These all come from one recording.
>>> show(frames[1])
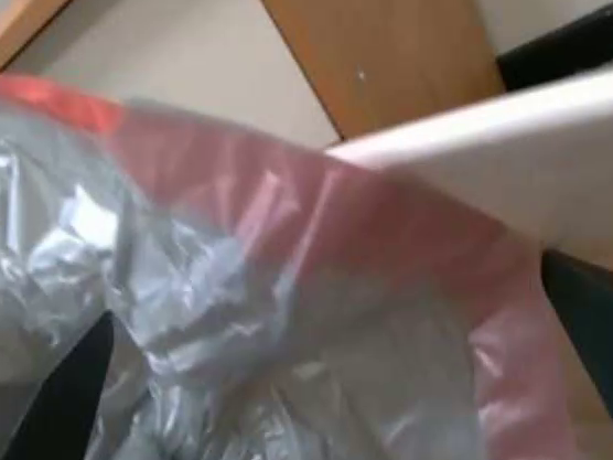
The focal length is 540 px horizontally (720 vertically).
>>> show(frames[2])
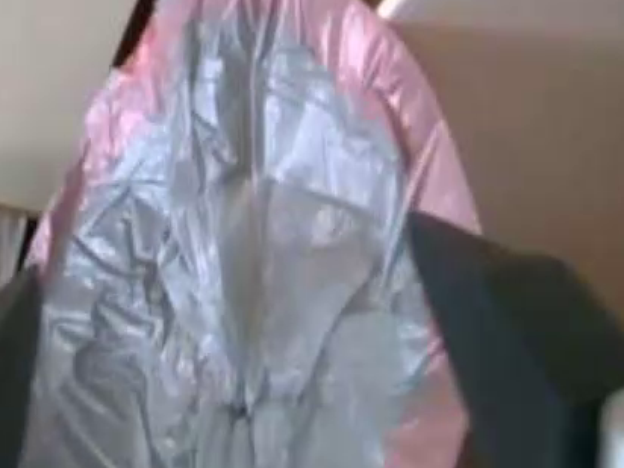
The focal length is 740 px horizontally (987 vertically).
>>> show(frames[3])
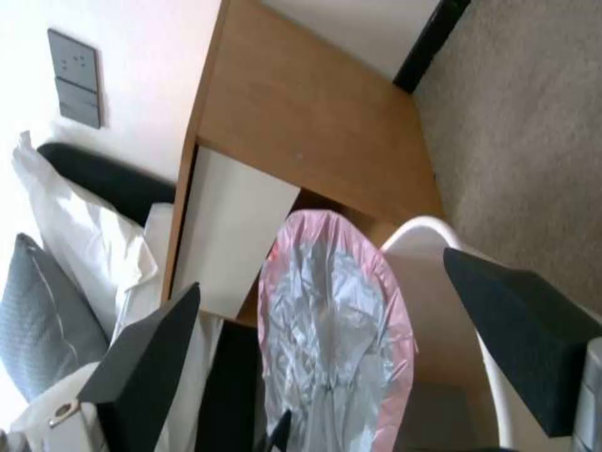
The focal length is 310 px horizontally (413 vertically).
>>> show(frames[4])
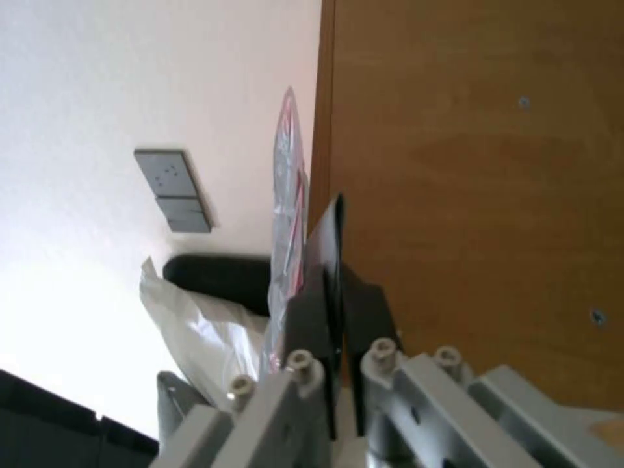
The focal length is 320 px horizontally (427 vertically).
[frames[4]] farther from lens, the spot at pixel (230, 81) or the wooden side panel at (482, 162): spot at pixel (230, 81)
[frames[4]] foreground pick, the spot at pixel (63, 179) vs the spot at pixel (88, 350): spot at pixel (63, 179)
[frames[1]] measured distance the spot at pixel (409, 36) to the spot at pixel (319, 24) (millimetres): 140
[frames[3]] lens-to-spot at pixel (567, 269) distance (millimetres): 369
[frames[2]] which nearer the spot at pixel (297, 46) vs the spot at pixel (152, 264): spot at pixel (297, 46)
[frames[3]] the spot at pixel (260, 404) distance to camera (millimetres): 728
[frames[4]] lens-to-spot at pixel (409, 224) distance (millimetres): 194
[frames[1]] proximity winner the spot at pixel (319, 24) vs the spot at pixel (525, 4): spot at pixel (319, 24)
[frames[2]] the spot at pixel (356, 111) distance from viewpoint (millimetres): 221
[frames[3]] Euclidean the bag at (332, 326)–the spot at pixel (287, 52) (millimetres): 417
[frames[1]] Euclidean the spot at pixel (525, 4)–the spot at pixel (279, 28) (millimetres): 415
